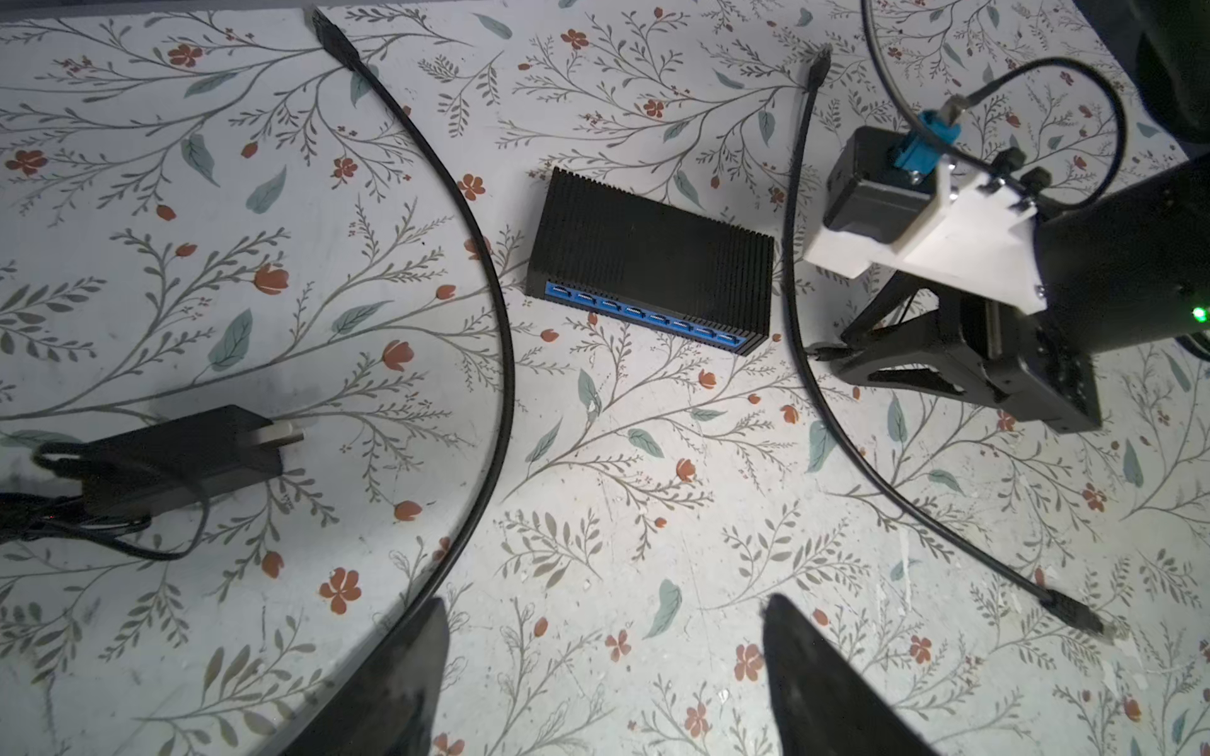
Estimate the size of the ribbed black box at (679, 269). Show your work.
Physical size: about 13.8 cm
Edges: (538, 230), (771, 295)
Apparent size = sqrt((771 - 538)^2 + (295 - 230)^2) = 242 px
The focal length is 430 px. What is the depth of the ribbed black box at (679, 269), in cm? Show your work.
Distance = focal length * physical size / apparent size = 430 * 13.8 / 242 = 24.5 cm
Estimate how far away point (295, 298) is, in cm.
22.1
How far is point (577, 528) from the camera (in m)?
0.218
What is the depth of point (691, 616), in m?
0.217
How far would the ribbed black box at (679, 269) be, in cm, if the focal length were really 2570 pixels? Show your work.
Distance = focal length * physical size / apparent size = 2570 * 13.8 / 242 = 146.6 cm
